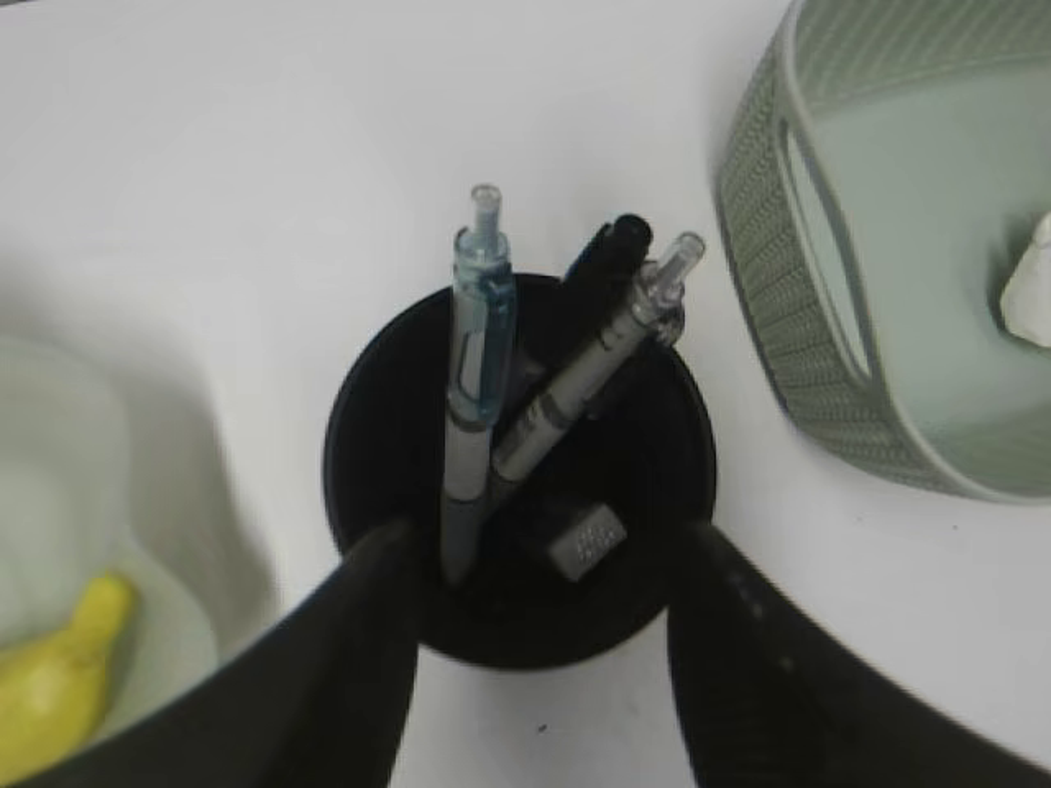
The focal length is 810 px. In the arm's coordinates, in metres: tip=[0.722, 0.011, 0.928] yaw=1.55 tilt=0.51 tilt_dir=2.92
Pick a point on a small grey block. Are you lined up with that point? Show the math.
Small grey block: at (585, 540)
Where the gripper would land: (501, 548)
Gap right in the picture ≈ 0.017 m
Gap up in the picture ≈ 0.003 m
Picture right, in the arm's axes = (cos(yaw), sin(yaw)) = (cos(1.55), sin(1.55)) = (0.021, 1.000)
Picture up, in the arm's axes = (-sin(yaw), cos(yaw)) = (-1.000, 0.021)
Move = gap right × picture right + gap up × picture up = 0.017 × (0.021, 1.000) + 0.003 × (-1.000, 0.021) = (-0.003, 0.017) m
Goal = tip + move = (0.722, 0.011) + (-0.003, 0.017) = (0.719, 0.028) m
Distance to move = √((-0.003)² + 0.017²) = 0.017 m
Lined up (within 0.02 m)? 0.017 < 0.02, so yes
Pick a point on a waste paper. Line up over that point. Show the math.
Waste paper: at (1032, 283)
Where the gripper would land: (501, 548)
Gap right in the picture ≈ 0.185 m
Gap up in the picture ≈ 0.084 m
Picture right, in the arm's axes = (cos(yaw), sin(yaw)) = (cos(1.55), sin(1.55)) = (0.021, 1.000)
Picture up, in the arm's axes = (-sin(yaw), cos(yaw)) = (-1.000, 0.021)
Move = gap right × picture right + gap up × picture up = 0.185 × (0.021, 1.000) + 0.084 × (-1.000, 0.021) = (-0.080, 0.187) m
Goal = tip + move = (0.722, 0.011) + (-0.080, 0.187) = (0.642, 0.198) m
Distance to move = √((-0.080)² + 0.187²) = 0.203 m
Lined up before the move (within 0.02 m)? 0.203 ≥ 0.02, so no
